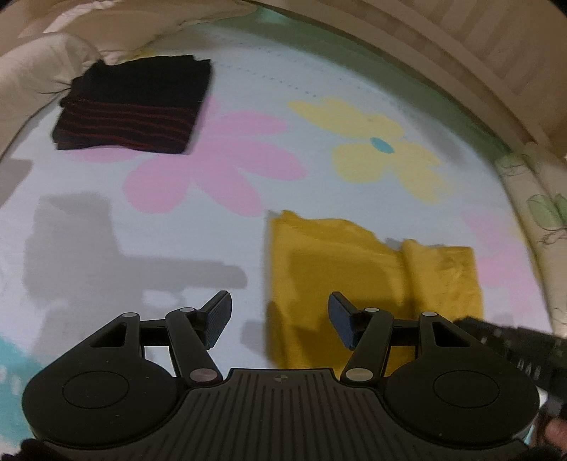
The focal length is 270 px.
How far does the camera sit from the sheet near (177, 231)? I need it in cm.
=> 22.9 cm
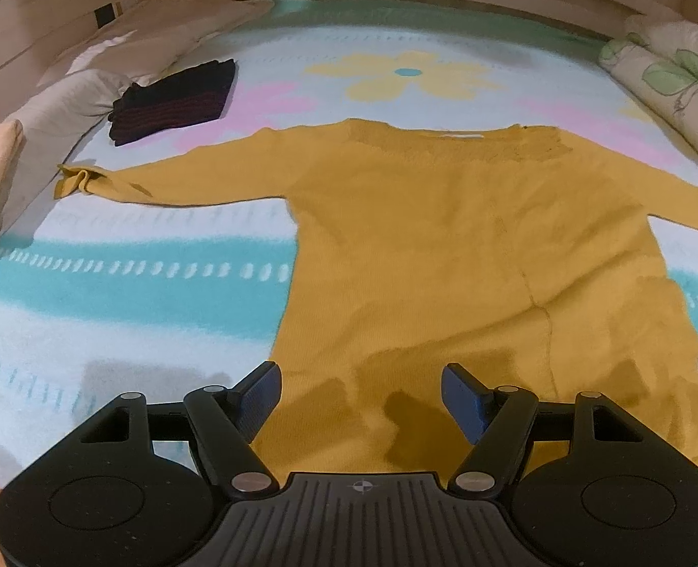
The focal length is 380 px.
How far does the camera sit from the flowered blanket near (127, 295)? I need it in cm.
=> 29.1 cm
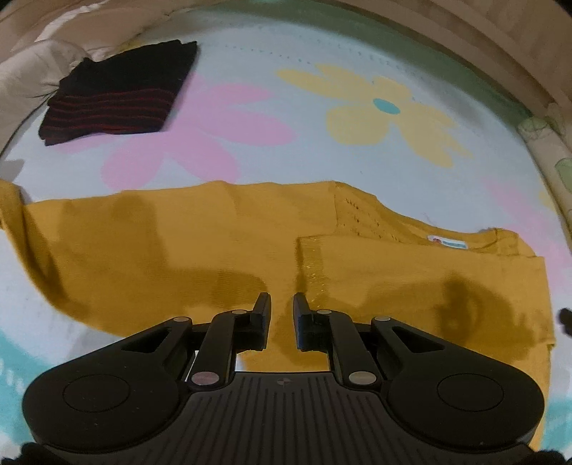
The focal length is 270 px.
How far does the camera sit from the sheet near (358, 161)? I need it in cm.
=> 28.6 cm
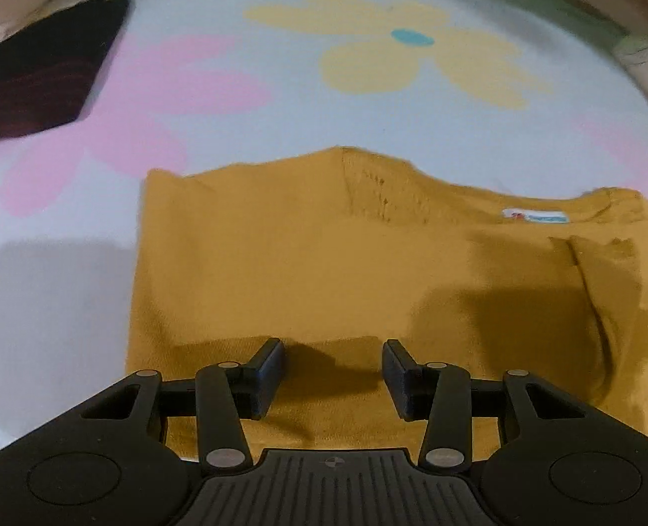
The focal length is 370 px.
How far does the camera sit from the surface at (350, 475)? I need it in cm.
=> 5.8 cm
